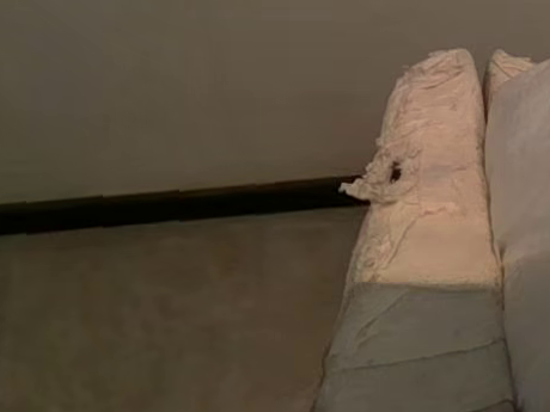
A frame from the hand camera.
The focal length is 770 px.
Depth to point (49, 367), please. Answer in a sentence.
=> Relative to the camera, point (49, 367) sits at a depth of 896 mm.
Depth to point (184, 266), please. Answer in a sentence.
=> Relative to the camera, point (184, 266) sits at a depth of 950 mm.
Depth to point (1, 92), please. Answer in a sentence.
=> Relative to the camera, point (1, 92) sits at a depth of 861 mm.
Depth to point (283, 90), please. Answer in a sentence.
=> Relative to the camera, point (283, 90) sits at a depth of 840 mm.
